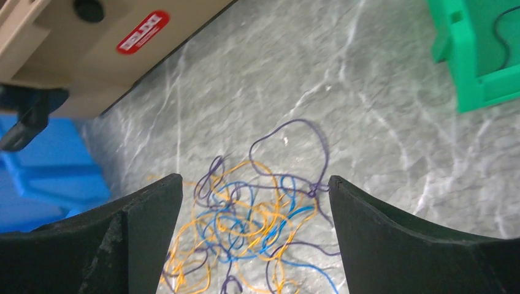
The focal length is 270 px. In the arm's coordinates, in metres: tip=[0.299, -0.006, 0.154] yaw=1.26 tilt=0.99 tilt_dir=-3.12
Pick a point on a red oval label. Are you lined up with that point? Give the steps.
Red oval label: pixel (156, 21)
Going straight down, the gripper lands at: (320, 168)
Gap right in the picture ≈ -0.163 m
Gap up in the picture ≈ 0.162 m
Picture right, in the arm's axes = (cos(yaw), sin(yaw)) = (cos(1.26), sin(1.26)) = (0.306, 0.952)
Picture up, in the arm's axes = (-sin(yaw), cos(yaw)) = (-0.952, 0.306)
Move = gap right · picture right + gap up · picture up = -0.163 · (0.306, 0.952) + 0.162 · (-0.952, 0.306) = (-0.204, -0.106) m
Goal = tip + move = (0.299, -0.006) + (-0.204, -0.106) = (0.095, -0.112) m
Length of the move = √((-0.204)² + (-0.106)²) = 0.230 m
Lined up (within 0.02 m)? 0.230 ≥ 0.02, so no
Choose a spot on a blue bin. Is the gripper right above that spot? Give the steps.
Blue bin: pixel (53, 186)
Going straight down, the gripper lands at: (320, 168)
Gap right in the picture ≈ -0.336 m
Gap up in the picture ≈ -0.028 m
Picture right, in the arm's axes = (cos(yaw), sin(yaw)) = (cos(1.26), sin(1.26)) = (0.306, 0.952)
Picture up, in the arm's axes = (-sin(yaw), cos(yaw)) = (-0.952, 0.306)
Move = gap right · picture right + gap up · picture up = -0.336 · (0.306, 0.952) + (-0.028) · (-0.952, 0.306) = (-0.076, -0.328) m
Goal = tip + move = (0.299, -0.006) + (-0.076, -0.328) = (0.223, -0.334) m
Length of the move = √((-0.076)² + (-0.328)²) = 0.337 m
Lined up (within 0.02 m)? 0.337 ≥ 0.02, so no
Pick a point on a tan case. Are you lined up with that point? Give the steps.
Tan case: pixel (58, 51)
Going straight down, the gripper lands at: (320, 168)
Gap right in the picture ≈ -0.233 m
Gap up in the picture ≈ 0.118 m
Picture right, in the arm's axes = (cos(yaw), sin(yaw)) = (cos(1.26), sin(1.26)) = (0.306, 0.952)
Picture up, in the arm's axes = (-sin(yaw), cos(yaw)) = (-0.952, 0.306)
Move = gap right · picture right + gap up · picture up = -0.233 · (0.306, 0.952) + 0.118 · (-0.952, 0.306) = (-0.184, -0.186) m
Goal = tip + move = (0.299, -0.006) + (-0.184, -0.186) = (0.115, -0.192) m
Length of the move = √((-0.184)² + (-0.186)²) = 0.262 m
Lined up (within 0.02 m)? 0.262 ≥ 0.02, so no
